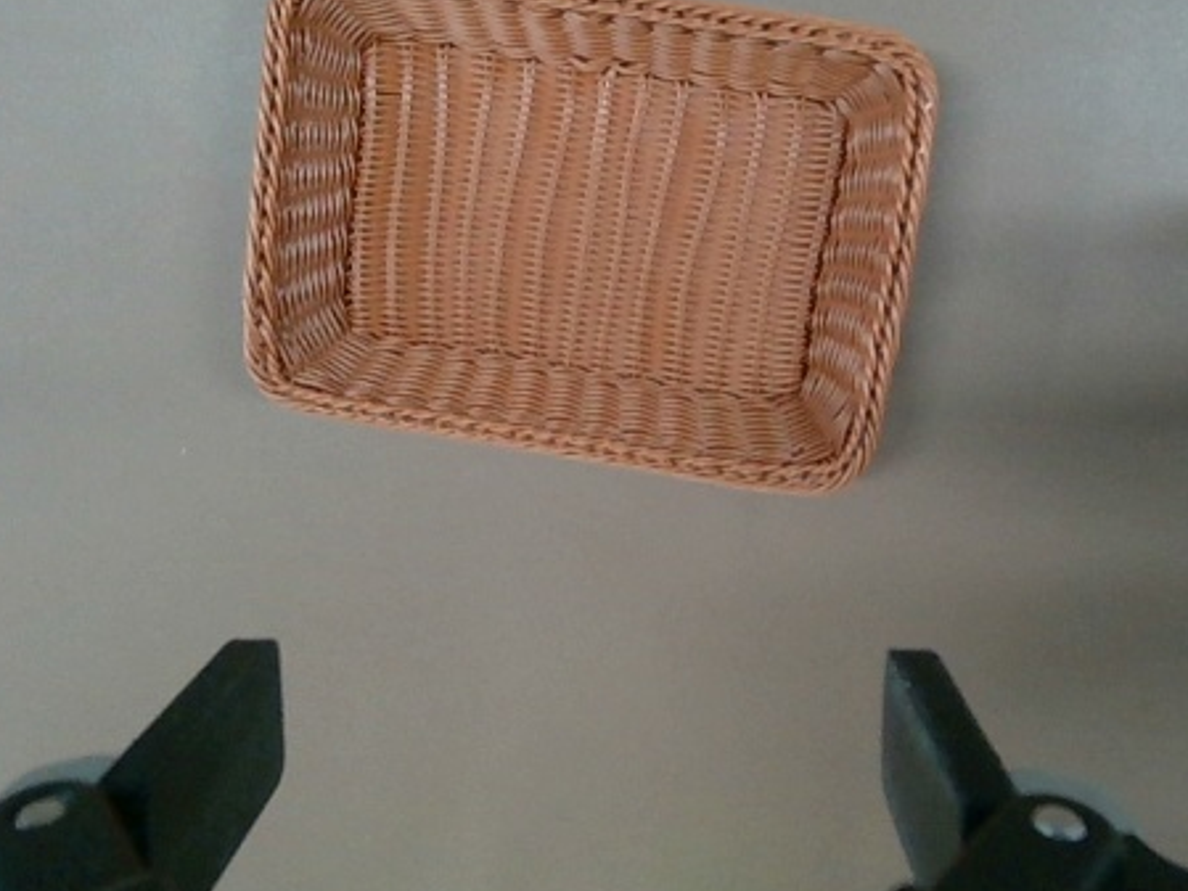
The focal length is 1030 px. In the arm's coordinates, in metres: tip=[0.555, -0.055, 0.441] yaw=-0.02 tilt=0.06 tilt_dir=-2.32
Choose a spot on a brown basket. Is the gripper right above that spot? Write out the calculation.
Brown basket: at (572, 215)
Spot straight below the gripper: (663, 323)
Error right in the image ≈ -0.050 m
Error up in the image ≈ 0.064 m
Image right, in the arm's axes = (cos(yaw), sin(yaw)) = (cos(-0.02), sin(-0.02)) = (1.000, -0.020)
Image up, in the arm's axes = (-sin(yaw), cos(yaw)) = (0.020, 1.000)
Move = error right × image right + error up × image up = -0.050 × (1.000, -0.020) + 0.064 × (0.020, 1.000) = (-0.049, 0.065) m
New position = tip + move = (0.555, -0.055) + (-0.049, 0.065) = (0.506, 0.010) m
Distance to move = √((-0.049)² + 0.065²) = 0.081 m
Lined up (within 0.02 m)? 0.081 ≥ 0.02, so no
